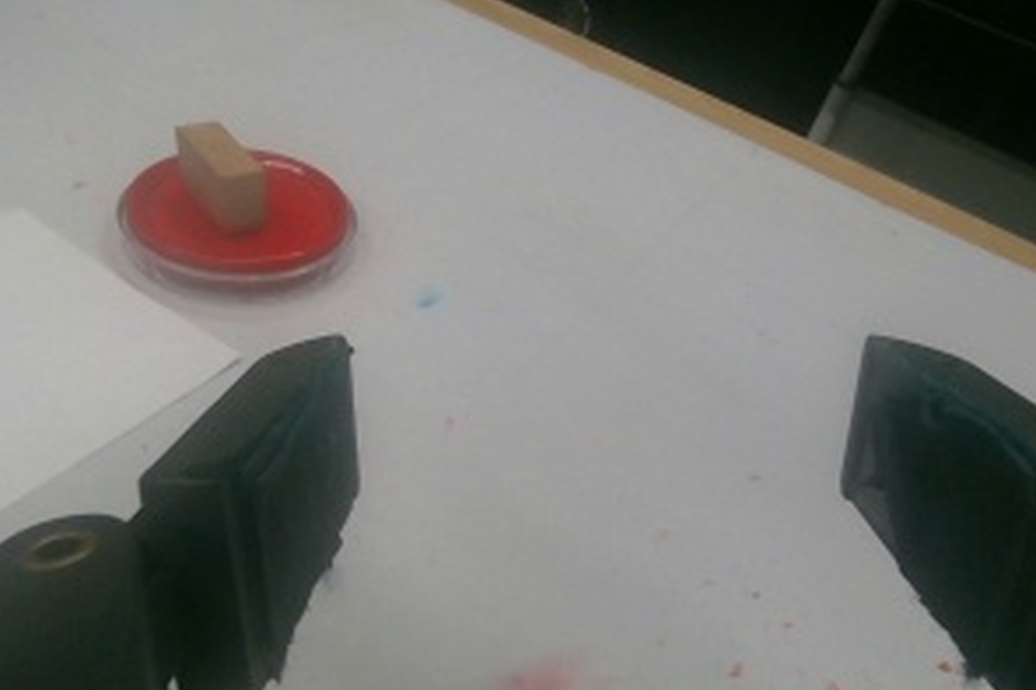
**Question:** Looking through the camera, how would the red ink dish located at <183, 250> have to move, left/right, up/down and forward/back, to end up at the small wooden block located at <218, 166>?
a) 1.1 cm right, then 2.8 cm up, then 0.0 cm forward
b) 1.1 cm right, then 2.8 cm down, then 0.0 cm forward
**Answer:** a

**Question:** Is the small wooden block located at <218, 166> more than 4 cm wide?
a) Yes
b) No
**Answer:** b

